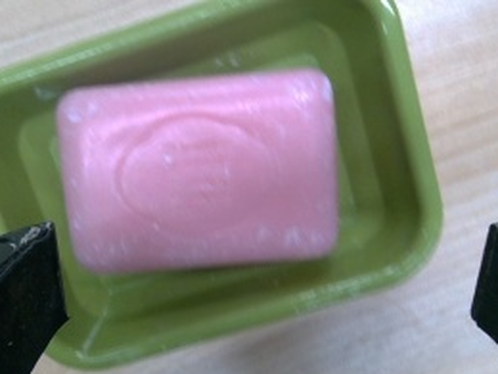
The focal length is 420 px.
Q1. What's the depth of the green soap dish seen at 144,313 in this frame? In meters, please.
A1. 0.139

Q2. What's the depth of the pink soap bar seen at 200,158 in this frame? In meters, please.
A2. 0.105

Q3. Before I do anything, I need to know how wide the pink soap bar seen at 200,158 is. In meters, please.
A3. 0.049

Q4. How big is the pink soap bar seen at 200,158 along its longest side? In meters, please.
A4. 0.071

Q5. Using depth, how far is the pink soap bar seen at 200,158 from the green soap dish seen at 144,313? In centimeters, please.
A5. 6.1

